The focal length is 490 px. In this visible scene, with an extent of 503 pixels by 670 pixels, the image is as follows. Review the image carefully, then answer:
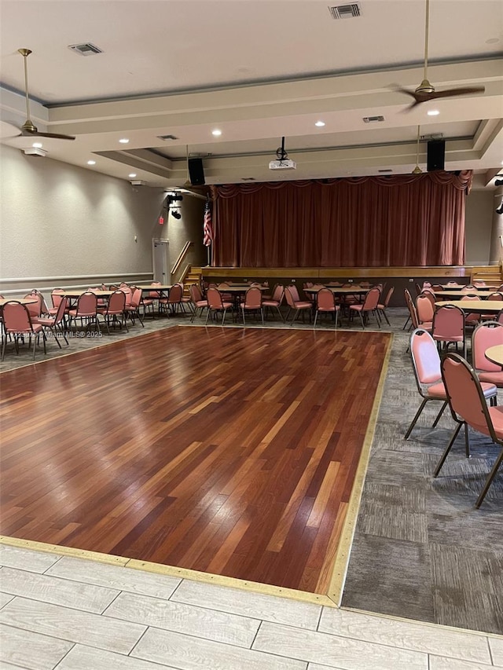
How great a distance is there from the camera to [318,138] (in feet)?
37.7

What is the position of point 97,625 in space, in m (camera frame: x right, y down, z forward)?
(-0.60, 1.14, 1.92)

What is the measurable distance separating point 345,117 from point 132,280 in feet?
25.9

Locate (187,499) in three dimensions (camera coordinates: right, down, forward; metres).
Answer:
(-0.38, 0.97, 2.91)

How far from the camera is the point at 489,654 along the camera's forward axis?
1.74 m

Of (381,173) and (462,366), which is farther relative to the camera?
(381,173)

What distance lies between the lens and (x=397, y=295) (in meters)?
14.2

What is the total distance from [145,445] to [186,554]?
149cm

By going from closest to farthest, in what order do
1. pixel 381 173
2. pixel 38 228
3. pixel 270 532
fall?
1. pixel 270 532
2. pixel 38 228
3. pixel 381 173

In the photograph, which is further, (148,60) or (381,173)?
(381,173)

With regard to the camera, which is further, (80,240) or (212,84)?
(80,240)

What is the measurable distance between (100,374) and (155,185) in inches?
378

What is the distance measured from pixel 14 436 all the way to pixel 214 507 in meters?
2.09

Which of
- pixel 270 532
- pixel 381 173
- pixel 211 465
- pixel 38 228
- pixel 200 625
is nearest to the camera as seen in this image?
pixel 200 625

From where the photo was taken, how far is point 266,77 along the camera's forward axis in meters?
7.10

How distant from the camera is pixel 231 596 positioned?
6.79ft

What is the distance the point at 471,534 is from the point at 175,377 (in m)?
4.00

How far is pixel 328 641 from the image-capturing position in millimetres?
1812

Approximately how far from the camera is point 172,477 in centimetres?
319

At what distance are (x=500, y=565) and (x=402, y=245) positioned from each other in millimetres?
13730

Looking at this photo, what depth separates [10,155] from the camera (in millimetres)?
9195

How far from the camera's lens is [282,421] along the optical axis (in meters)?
4.29

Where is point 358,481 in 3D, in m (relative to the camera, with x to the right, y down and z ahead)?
(0.68, 0.93, 3.12)
